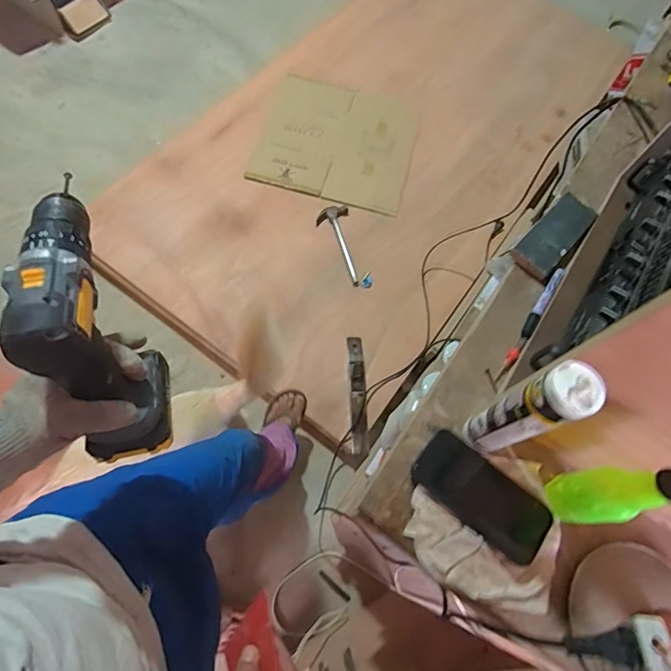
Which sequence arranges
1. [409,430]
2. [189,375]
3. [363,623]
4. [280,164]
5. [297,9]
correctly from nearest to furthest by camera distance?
1. [409,430]
2. [363,623]
3. [189,375]
4. [280,164]
5. [297,9]

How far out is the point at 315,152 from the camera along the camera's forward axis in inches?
65.79

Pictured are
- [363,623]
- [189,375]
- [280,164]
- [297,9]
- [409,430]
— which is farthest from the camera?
[297,9]

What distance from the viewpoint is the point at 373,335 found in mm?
1403

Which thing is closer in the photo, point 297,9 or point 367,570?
point 367,570

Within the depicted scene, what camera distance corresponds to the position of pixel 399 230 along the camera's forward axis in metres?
1.586

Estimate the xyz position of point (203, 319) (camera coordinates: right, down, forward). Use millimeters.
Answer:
(-416, -50, 1420)

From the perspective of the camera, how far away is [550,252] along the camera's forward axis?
0.689m

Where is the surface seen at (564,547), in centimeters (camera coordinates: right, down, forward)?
(28.3, 26.1, 55.6)

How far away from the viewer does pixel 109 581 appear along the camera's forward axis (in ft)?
1.536

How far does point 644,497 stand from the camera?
428 mm

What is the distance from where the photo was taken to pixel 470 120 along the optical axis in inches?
69.21

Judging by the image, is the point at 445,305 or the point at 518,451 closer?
the point at 518,451

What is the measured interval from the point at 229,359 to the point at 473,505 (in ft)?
2.909

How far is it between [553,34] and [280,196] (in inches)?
57.39

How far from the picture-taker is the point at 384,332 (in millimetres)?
1412

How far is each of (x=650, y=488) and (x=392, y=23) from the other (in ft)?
6.915

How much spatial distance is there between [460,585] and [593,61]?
2278 mm

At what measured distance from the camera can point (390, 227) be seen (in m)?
1.590

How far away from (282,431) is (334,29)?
5.543 feet

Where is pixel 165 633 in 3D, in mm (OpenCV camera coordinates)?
(-192, 337, 509)

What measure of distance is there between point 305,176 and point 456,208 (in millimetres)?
558

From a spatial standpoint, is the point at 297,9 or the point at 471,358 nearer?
the point at 471,358
